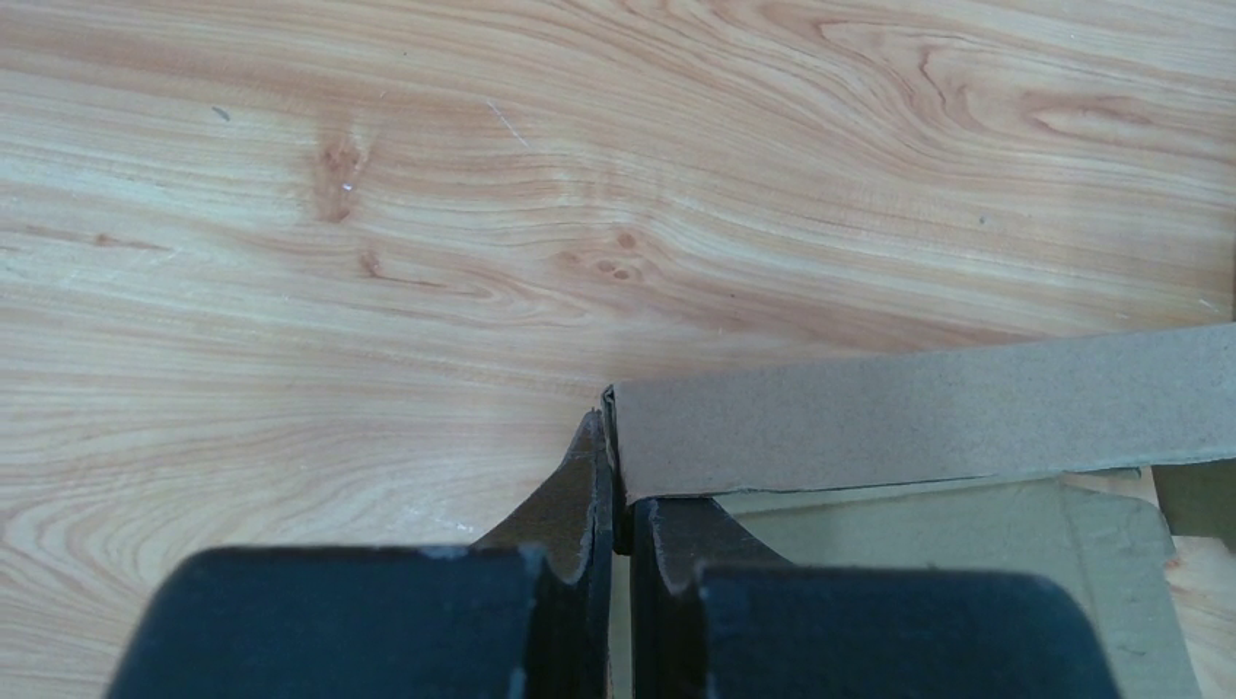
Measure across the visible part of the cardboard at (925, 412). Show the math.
Real size ≈ 2.1 cm
Opposite edges: (920, 354), (931, 480)
Size in the image = √((931 − 920)² + (480 − 354)²) = 126 px
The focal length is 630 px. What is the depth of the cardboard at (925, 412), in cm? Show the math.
Depth = focal length × real size ÷ size in the image = 630 × 2.1 ÷ 126 = 10.5 cm
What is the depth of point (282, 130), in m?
0.20
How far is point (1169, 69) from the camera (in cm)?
23.7
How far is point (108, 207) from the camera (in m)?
0.18
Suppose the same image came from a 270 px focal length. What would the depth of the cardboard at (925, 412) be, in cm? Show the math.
Depth = focal length × real size ÷ size in the image = 270 × 2.1 ÷ 126 = 4.5 cm
